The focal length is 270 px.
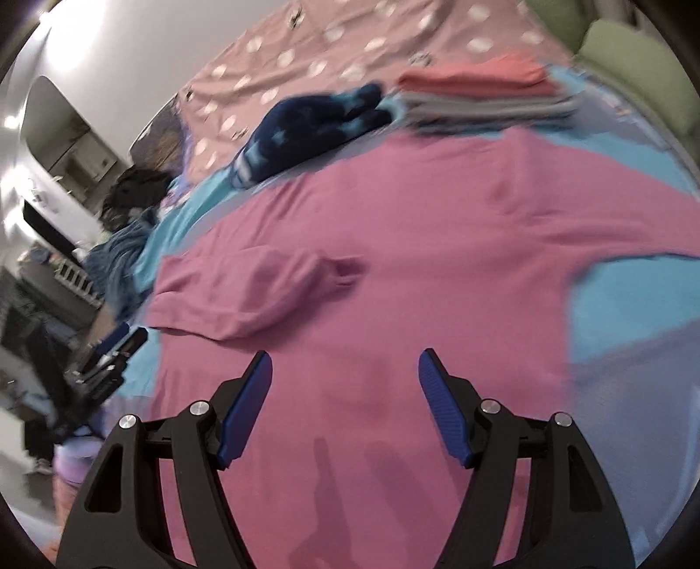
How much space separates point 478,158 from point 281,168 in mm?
292

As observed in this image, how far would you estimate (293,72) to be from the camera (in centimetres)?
70.3

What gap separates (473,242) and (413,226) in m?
0.050

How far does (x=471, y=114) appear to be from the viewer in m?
0.221

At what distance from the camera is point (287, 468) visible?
14.3 centimetres

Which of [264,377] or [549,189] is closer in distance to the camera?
[264,377]

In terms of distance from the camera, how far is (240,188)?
0.533 metres

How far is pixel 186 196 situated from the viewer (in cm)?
79.5

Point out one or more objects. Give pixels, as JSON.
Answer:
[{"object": "blue bedcover", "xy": [621, 298]}]

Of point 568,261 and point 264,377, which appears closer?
point 264,377

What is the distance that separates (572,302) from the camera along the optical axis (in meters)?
0.120

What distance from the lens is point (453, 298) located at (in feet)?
0.513

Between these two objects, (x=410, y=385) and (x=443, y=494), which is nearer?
(x=443, y=494)

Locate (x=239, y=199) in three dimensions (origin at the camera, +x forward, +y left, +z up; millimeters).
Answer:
(420, 185, 146)

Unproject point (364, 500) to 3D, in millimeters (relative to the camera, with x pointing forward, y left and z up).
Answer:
(116, -10, -121)

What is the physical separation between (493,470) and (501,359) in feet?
0.303

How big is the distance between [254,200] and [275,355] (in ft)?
0.833

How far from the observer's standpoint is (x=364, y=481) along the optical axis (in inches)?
4.82
